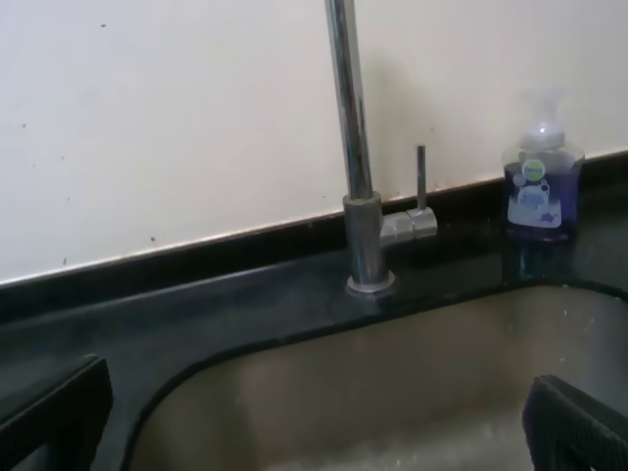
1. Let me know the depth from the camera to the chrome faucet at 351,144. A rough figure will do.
~331 millimetres
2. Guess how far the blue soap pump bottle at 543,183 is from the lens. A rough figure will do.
~371 millimetres
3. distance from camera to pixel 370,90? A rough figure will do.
~400 millimetres
